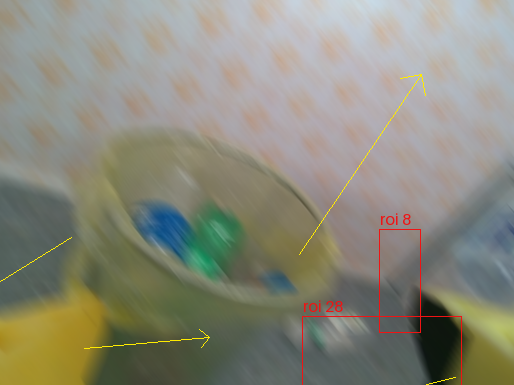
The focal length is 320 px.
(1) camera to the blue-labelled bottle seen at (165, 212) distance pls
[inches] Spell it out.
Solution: thirteen inches
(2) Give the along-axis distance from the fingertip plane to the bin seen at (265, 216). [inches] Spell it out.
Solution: thirteen inches
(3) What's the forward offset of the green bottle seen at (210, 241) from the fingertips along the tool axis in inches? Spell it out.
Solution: nine inches
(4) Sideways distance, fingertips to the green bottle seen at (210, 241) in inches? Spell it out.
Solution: two inches left
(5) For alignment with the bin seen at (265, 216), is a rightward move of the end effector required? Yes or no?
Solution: yes
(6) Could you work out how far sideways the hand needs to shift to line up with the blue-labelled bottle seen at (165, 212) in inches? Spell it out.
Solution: four inches left
